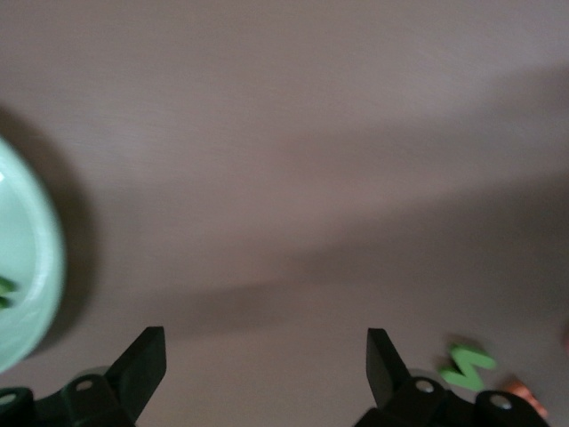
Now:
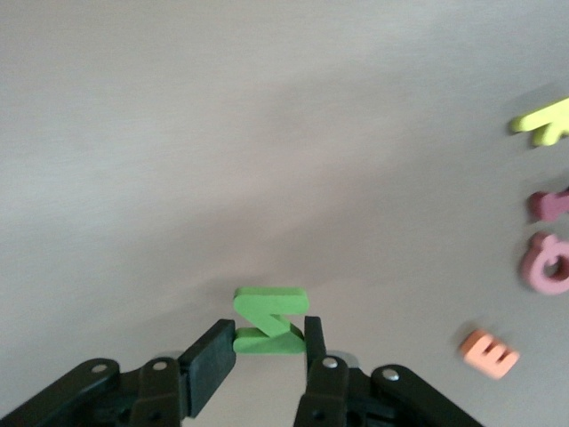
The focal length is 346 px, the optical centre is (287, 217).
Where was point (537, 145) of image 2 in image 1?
out of view
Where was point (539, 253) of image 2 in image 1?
out of view
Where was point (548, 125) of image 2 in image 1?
out of view
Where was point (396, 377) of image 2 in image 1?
on the gripper
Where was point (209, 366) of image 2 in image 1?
on the gripper
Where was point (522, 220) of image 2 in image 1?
out of view
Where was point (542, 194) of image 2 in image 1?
out of view
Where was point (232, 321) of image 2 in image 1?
on the gripper
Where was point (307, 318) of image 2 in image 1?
on the gripper
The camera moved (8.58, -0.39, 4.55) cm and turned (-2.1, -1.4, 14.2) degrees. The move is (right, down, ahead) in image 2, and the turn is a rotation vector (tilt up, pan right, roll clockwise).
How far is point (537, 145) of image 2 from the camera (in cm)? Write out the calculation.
In image 1: out of view, so can't triangulate
Estimated depth ≈ 19.2 cm
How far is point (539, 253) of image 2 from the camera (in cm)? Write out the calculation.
In image 1: out of view, so can't triangulate
Estimated depth ≈ 20.1 cm
